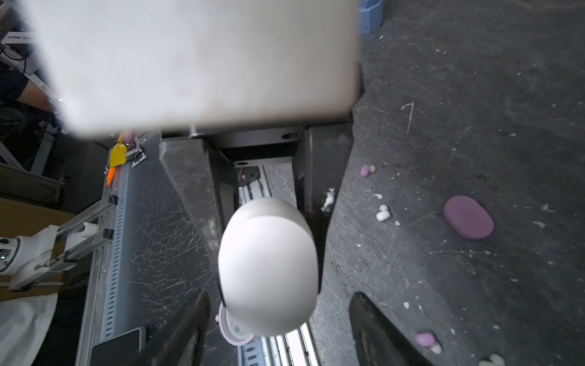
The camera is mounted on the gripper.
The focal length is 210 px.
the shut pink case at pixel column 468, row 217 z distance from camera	29.0 cm
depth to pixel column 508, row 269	27.4 cm
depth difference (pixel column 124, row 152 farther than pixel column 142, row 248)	18.4 cm
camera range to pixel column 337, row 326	32.3 cm
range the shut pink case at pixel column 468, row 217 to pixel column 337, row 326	24.6 cm
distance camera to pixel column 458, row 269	29.3 cm
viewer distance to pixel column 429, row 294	29.5 cm
